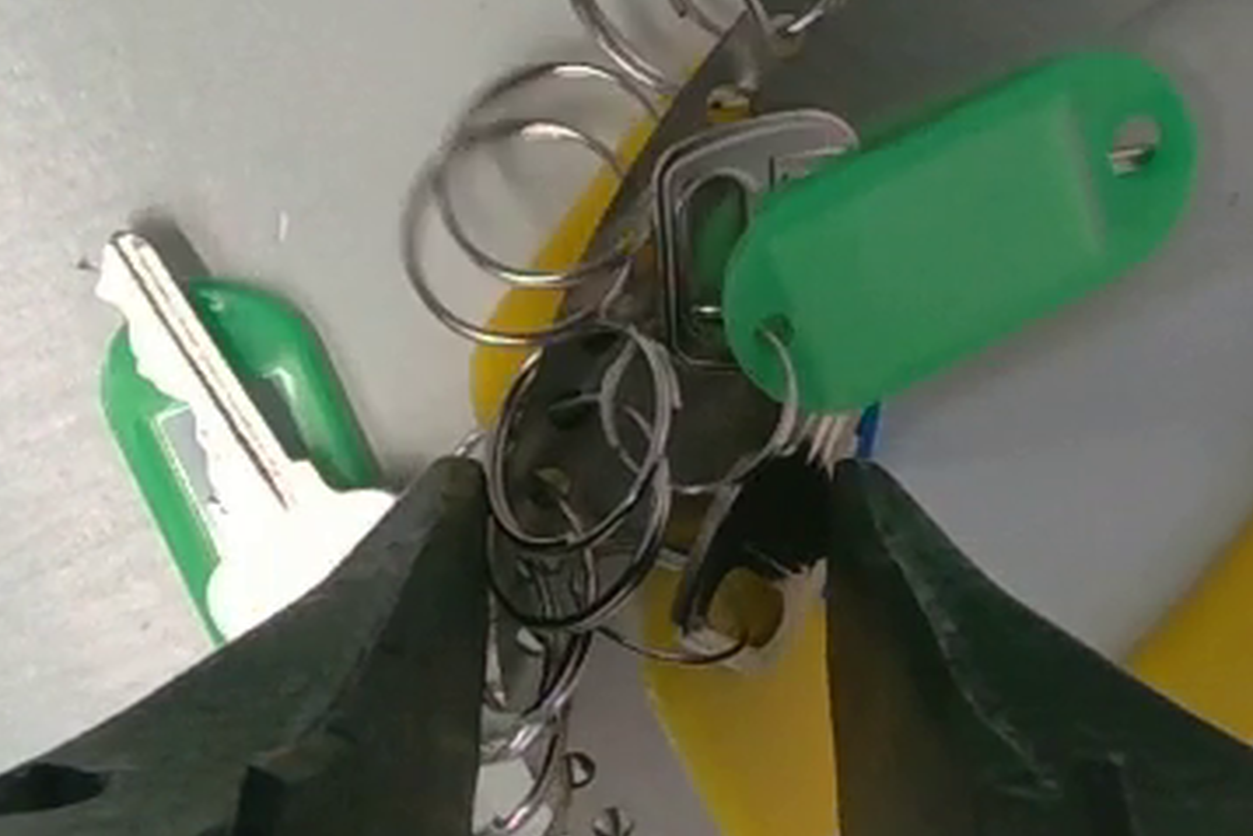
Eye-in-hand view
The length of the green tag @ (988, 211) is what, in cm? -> I make the green tag @ (988, 211) about 5.0cm.
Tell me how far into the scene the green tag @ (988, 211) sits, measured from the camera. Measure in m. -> 0.138m or so.
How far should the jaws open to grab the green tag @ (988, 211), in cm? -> 2.1cm
